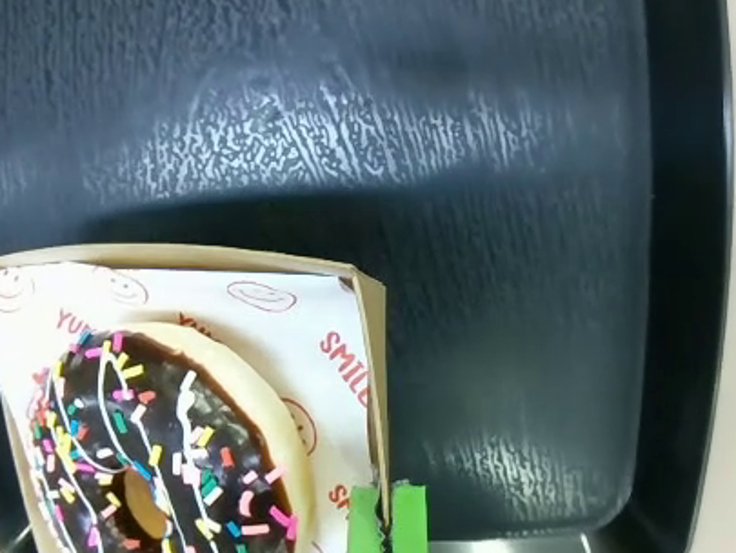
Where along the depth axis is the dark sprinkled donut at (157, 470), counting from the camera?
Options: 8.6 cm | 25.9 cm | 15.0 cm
15.0 cm

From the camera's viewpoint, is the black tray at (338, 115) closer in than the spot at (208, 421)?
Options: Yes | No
No

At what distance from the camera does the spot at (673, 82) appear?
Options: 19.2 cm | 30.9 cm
19.2 cm

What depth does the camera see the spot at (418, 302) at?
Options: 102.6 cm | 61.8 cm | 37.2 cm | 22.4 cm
22.4 cm

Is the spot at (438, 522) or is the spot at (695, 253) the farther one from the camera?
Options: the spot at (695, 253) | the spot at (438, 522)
the spot at (438, 522)

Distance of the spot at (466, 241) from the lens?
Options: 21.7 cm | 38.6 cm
21.7 cm

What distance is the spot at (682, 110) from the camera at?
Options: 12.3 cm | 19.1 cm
19.1 cm

